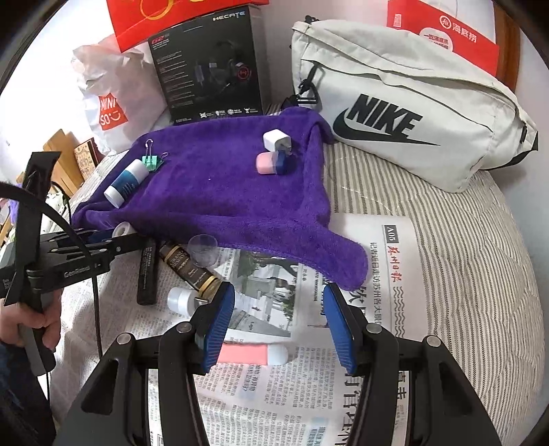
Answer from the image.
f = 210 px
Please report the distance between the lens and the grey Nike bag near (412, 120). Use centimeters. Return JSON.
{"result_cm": 18.4}

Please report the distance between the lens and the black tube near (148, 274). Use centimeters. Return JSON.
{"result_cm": 17.7}

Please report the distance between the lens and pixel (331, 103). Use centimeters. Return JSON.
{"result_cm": 23.7}

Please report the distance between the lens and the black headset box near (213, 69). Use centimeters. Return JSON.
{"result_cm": 28.5}

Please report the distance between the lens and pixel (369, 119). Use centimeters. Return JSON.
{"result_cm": 22.0}

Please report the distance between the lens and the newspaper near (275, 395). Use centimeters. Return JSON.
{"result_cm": 11.7}

